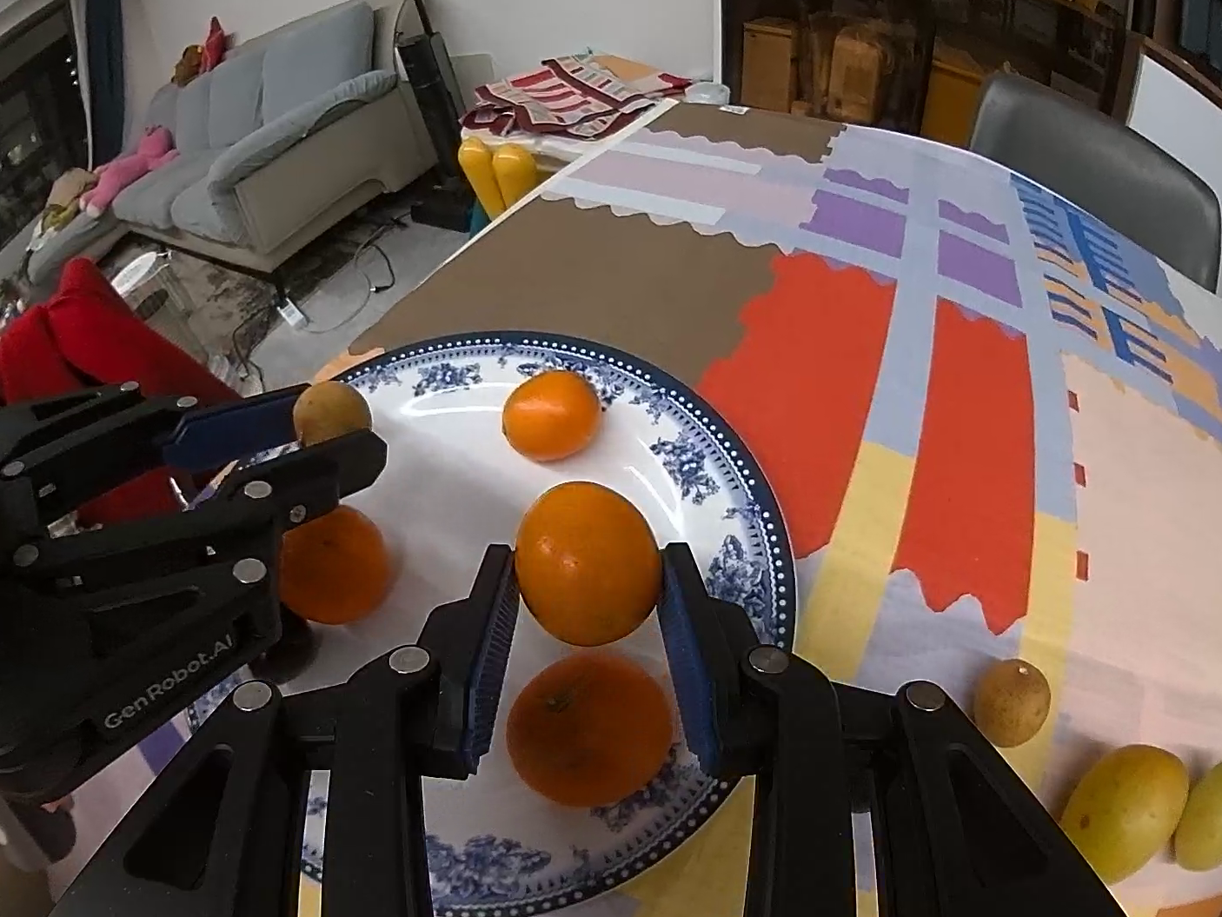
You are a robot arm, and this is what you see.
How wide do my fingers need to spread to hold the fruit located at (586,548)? around 3.0 centimetres
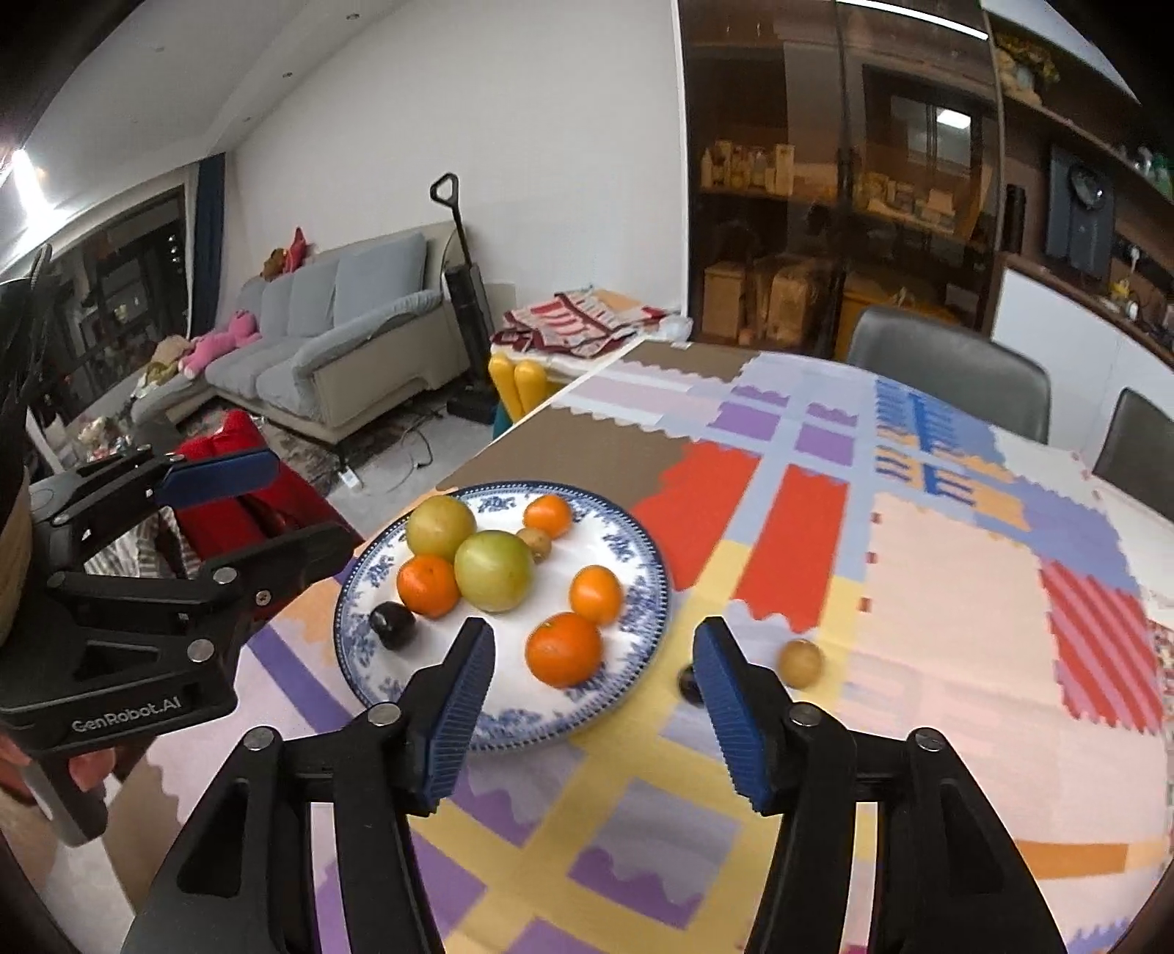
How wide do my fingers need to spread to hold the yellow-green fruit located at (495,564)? around 4.6 centimetres
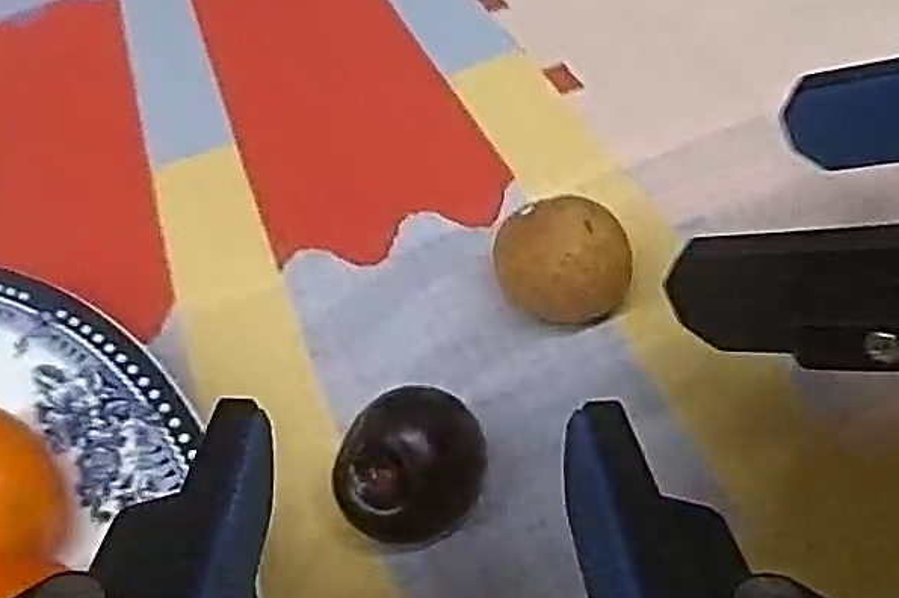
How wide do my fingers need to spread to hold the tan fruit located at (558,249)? around 2.8 centimetres
